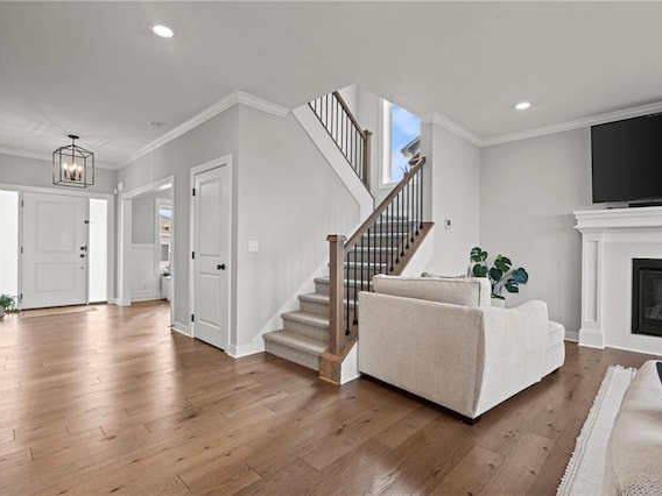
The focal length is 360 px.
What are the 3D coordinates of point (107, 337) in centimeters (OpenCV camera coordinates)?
(-267, 107, 432)

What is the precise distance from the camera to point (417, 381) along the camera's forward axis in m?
2.50

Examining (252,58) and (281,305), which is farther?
(281,305)

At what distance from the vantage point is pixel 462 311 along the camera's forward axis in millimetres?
2247

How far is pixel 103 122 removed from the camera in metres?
4.51

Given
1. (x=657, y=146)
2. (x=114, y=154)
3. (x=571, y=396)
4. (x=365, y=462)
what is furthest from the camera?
(x=114, y=154)

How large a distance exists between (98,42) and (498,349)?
360 cm

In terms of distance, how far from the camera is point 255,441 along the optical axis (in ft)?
6.66

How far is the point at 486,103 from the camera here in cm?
384

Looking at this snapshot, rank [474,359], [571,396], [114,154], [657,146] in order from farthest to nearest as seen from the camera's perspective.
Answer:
[114,154], [657,146], [571,396], [474,359]

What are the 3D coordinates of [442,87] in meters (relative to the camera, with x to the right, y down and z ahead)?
(1.09, -1.56, 3.51)

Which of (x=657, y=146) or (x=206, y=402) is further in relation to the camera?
(x=657, y=146)

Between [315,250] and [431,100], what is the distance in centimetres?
213

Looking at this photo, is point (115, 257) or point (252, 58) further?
point (115, 257)

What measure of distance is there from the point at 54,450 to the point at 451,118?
4.59m

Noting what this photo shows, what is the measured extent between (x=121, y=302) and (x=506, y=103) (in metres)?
6.82

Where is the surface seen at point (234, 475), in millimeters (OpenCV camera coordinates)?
(-462, 1096, 1733)

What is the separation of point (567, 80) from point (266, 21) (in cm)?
276

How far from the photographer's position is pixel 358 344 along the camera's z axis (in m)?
2.98

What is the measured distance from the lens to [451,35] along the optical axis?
8.67 ft

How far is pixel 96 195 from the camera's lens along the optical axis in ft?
22.0

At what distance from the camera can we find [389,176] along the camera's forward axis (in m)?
6.31

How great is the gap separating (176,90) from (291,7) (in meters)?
1.77
